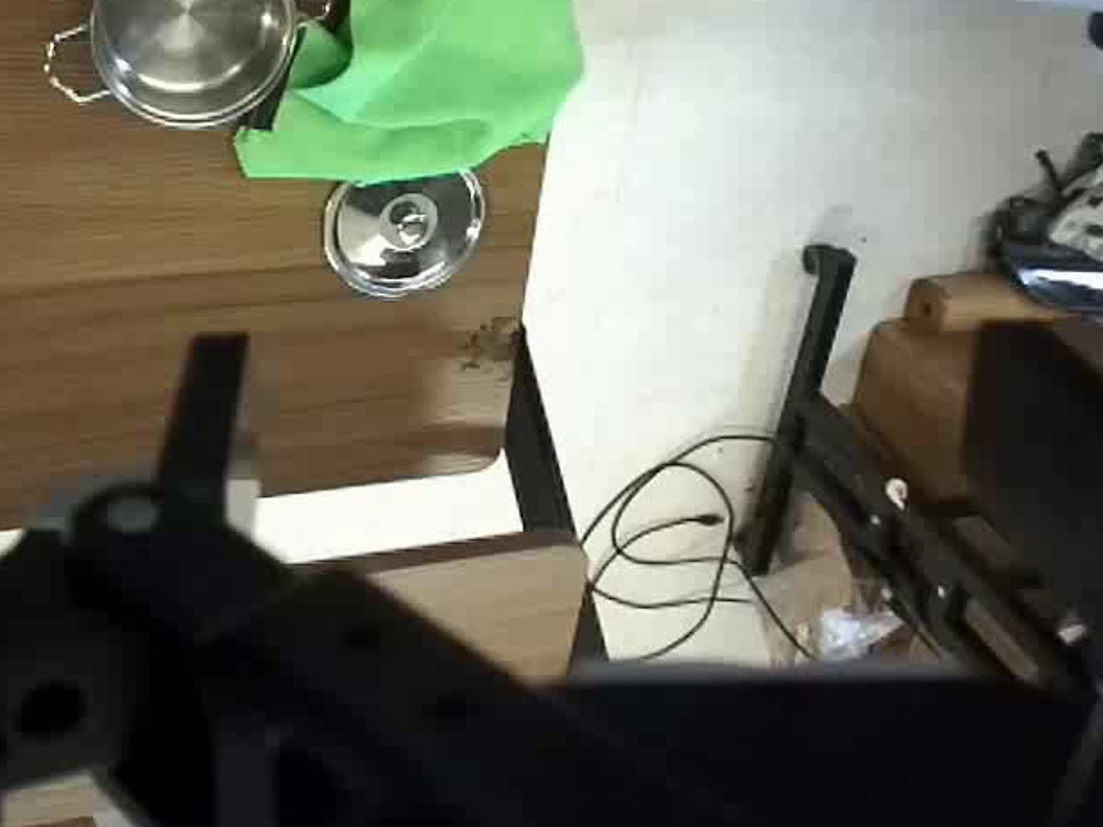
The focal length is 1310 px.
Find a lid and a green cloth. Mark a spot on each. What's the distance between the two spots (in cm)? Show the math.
Lid: pixel (398, 224), depth ≈ 74.6 cm
Green cloth: pixel (453, 67), depth ≈ 67.8 cm
Gap across the image ≈ 8.6 cm
Depth gap = 74.6 - 67.8 = 6.8 cm
Distance = √(gap across the image² + depth gap²) = √(8.6² + 6.8²) = 11.0 cm
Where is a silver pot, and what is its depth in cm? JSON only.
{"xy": [190, 31], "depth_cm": 65.5}
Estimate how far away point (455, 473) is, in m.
0.84
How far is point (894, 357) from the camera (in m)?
1.93
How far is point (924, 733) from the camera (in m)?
0.09
